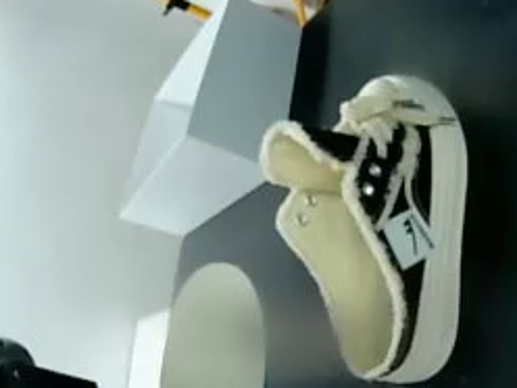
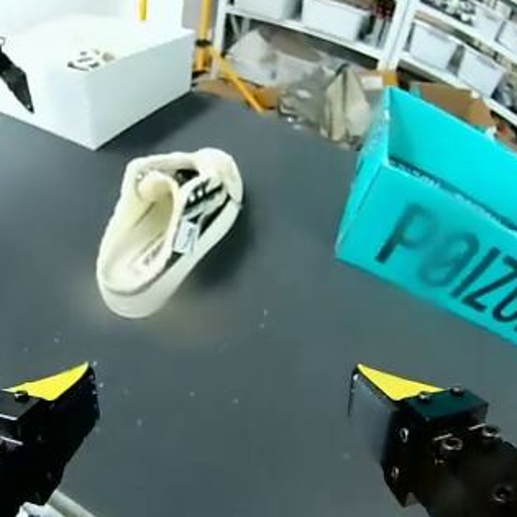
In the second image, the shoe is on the left.
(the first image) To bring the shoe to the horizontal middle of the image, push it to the left.
